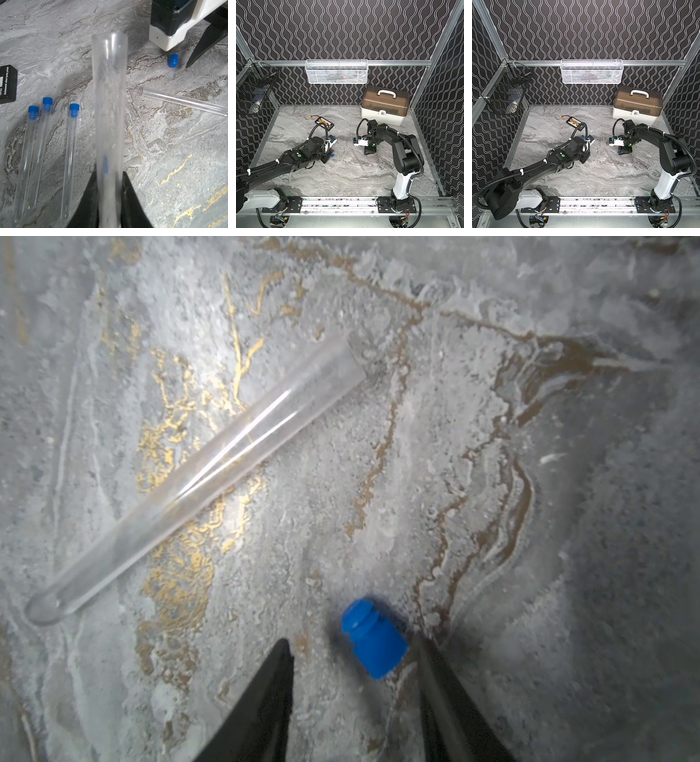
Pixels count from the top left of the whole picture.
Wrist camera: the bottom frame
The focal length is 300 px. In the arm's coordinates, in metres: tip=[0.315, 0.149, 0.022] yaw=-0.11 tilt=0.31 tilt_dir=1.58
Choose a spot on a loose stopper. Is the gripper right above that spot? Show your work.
Loose stopper: pixel (375, 639)
Going straight down, the gripper lands at: (361, 647)
Offset right in the picture ≈ 0.005 m
Offset up in the picture ≈ 0.004 m
Picture right, in the arm's axes = (cos(yaw), sin(yaw)) = (cos(-0.11), sin(-0.11)) = (0.994, -0.110)
Picture up, in the arm's axes = (-sin(yaw), cos(yaw)) = (0.110, 0.994)
Move = offset right × picture right + offset up × picture up = 0.005 × (0.994, -0.110) + 0.004 × (0.110, 0.994) = (0.005, 0.003) m
New position = tip + move = (0.315, 0.149) + (0.005, 0.003) = (0.320, 0.152) m
Length of the move = √(0.005² + 0.003²) = 0.006 m
Lined up (within 0.02 m)? 0.006 < 0.02, so yes
